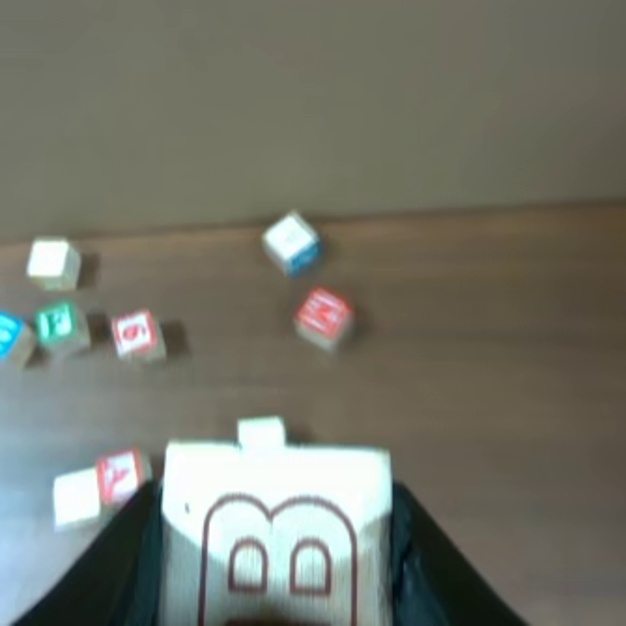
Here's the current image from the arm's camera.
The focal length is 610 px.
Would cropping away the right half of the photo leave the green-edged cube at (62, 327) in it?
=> yes
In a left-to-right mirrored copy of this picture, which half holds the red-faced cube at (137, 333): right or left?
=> right
